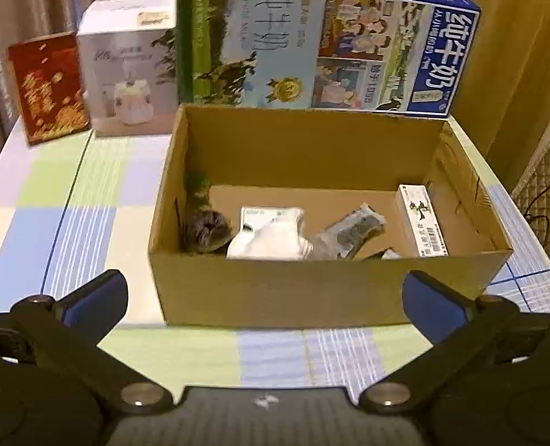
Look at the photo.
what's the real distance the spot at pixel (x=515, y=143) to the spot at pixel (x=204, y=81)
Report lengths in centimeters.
approximately 87.0 cm
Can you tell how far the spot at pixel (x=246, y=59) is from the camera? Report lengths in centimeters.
approximately 55.2 cm
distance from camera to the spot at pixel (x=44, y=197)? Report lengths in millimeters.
approximately 512 mm
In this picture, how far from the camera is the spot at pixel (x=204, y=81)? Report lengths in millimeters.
approximately 566 mm
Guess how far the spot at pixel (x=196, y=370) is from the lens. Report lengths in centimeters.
approximately 39.5 cm
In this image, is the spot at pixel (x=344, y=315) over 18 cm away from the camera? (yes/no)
yes
